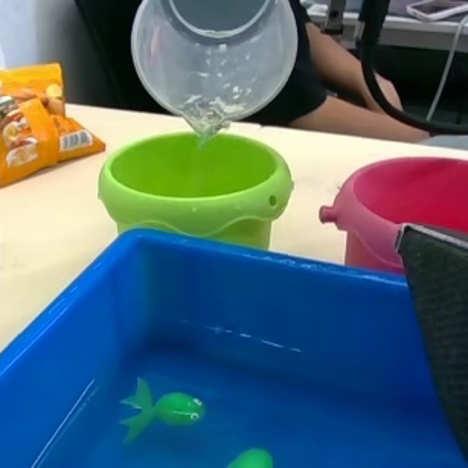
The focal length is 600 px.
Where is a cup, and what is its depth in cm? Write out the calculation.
Pixel: (214, 17)
Opposite edges: (131, 39), (286, 1)
Size in the image = √((286 - 131)² + (39 - 1)²) = 160 px
Physical size ≈ 9.4 cm
Depth = focal length · physical size / size in the image = 600 · 9.4 / 160 = 35.2 cm
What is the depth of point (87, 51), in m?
0.97
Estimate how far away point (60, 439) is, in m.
0.27
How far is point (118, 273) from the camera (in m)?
0.29
